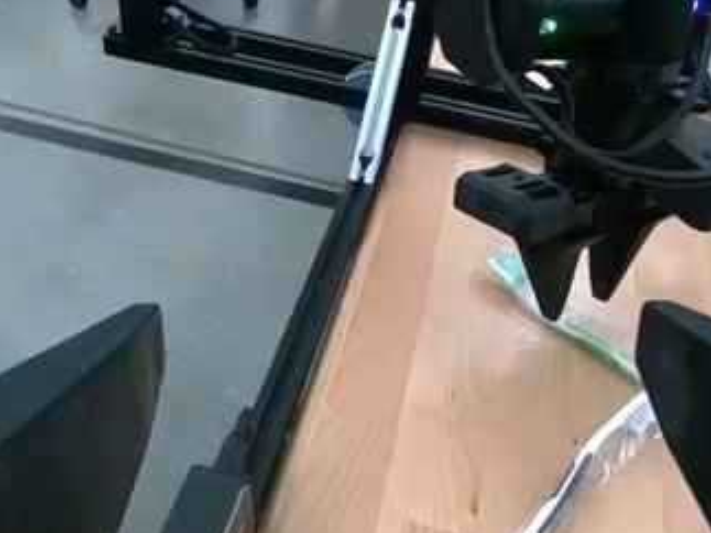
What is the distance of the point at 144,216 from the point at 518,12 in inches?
61.55

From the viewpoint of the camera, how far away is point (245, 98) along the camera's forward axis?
7.238ft

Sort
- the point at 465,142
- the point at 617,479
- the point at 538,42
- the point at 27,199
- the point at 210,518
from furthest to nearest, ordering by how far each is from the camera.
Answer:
the point at 27,199 > the point at 465,142 > the point at 617,479 > the point at 538,42 > the point at 210,518

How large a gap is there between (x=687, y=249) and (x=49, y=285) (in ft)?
4.502

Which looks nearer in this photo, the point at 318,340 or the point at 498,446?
the point at 498,446

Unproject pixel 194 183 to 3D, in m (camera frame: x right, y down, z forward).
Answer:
(-0.426, -0.220, 1.871)

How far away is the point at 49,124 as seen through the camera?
77.83 inches

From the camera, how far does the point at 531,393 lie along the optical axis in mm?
421

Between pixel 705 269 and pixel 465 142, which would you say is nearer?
pixel 705 269

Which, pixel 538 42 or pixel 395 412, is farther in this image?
pixel 395 412

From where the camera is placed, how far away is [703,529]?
0.370 metres

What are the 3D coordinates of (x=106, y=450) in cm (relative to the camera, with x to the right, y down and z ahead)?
(-3.0, 2.2, 8.7)

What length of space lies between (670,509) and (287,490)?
195 millimetres

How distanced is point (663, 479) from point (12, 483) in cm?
38.6

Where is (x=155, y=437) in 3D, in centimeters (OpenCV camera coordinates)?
(-36.8, 31.0, 132.7)

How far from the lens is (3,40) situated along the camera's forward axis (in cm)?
228.2

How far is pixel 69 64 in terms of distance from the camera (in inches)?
87.67

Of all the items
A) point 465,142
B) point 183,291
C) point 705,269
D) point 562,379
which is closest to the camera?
point 562,379

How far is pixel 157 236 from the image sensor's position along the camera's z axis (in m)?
1.707

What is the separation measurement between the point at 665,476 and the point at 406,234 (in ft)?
0.732

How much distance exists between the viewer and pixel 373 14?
8.873 feet

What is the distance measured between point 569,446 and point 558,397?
0.104ft

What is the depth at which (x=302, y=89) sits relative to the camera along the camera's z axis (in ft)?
2.069
